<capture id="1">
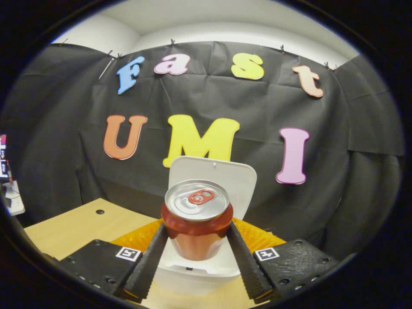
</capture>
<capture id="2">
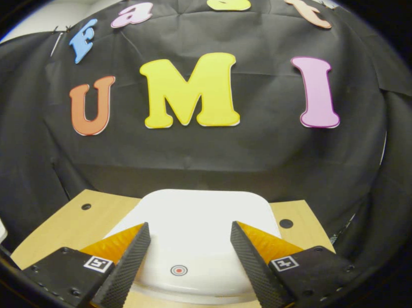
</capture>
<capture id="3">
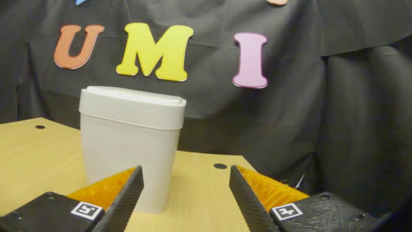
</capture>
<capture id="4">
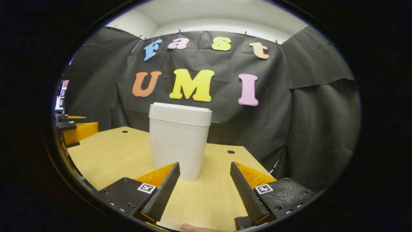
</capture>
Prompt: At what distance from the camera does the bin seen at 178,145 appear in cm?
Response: 29.0

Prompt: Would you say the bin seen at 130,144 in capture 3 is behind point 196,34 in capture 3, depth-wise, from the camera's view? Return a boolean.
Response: False

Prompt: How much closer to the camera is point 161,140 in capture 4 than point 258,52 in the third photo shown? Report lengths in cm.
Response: 45.8

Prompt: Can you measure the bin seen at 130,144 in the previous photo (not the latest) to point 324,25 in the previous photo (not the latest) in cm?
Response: 108.6

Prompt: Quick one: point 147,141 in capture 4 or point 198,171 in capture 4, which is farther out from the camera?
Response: point 147,141 in capture 4

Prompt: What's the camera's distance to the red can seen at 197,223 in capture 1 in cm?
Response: 9.5

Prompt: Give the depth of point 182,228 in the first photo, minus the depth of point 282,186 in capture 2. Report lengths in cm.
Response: -48.8

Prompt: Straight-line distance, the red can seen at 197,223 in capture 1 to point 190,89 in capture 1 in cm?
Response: 72.6

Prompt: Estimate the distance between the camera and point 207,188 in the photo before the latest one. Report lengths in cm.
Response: 50.9

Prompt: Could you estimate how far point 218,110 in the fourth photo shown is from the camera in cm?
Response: 78.1

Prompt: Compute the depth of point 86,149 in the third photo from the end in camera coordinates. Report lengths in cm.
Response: 62.4

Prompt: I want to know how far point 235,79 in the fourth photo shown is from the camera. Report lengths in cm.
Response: 75.9

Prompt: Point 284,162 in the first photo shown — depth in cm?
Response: 56.6

